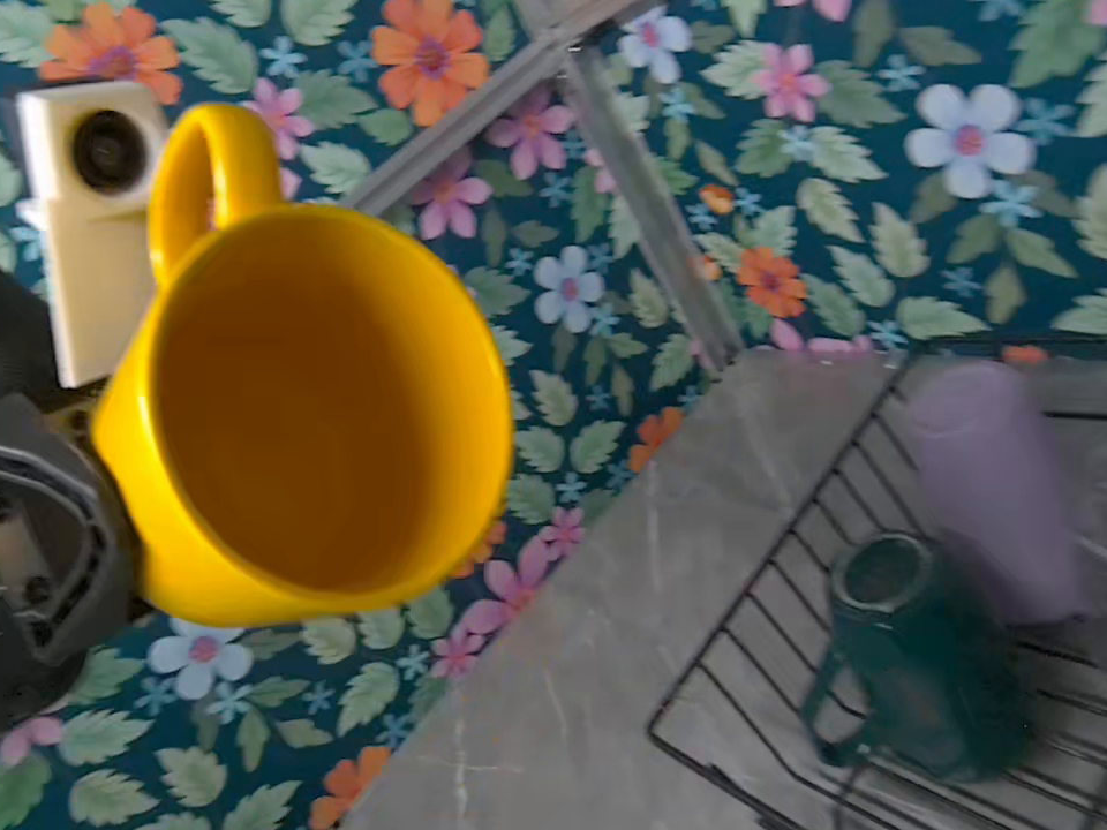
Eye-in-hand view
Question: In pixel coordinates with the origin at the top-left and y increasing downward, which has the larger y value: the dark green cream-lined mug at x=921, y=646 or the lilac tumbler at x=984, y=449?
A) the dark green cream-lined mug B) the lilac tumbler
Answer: A) the dark green cream-lined mug

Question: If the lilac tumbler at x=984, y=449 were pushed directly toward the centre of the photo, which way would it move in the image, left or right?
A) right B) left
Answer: B) left

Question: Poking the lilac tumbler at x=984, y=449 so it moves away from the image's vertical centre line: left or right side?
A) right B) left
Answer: B) left

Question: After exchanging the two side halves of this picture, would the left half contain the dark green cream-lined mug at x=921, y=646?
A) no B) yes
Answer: B) yes

